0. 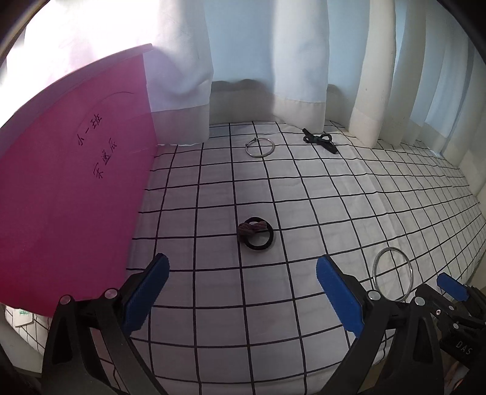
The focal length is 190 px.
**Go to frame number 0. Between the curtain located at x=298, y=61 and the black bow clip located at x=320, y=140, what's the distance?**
14.3 cm

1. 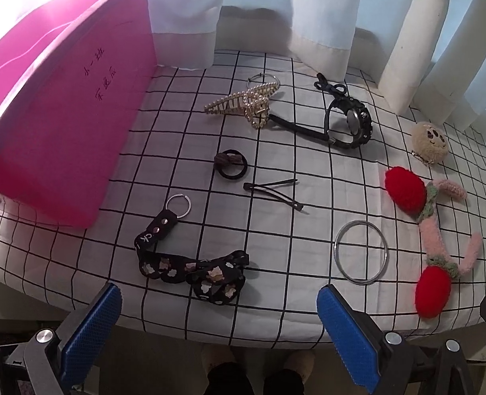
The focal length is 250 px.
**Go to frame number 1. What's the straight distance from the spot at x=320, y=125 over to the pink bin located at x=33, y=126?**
32.5 cm

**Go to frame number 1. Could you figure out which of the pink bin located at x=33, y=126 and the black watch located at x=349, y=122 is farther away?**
the black watch

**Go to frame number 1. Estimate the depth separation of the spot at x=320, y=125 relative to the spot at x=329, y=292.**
21.7 cm

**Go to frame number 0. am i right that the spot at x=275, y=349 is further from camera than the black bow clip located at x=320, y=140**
no

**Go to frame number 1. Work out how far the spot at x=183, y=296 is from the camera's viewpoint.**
22.3 cm

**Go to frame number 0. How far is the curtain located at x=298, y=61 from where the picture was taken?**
21.7 cm

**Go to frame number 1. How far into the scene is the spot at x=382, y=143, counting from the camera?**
31.3 cm

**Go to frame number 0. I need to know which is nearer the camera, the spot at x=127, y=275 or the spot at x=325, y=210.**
the spot at x=127, y=275

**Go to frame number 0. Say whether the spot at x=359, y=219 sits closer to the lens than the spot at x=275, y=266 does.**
no

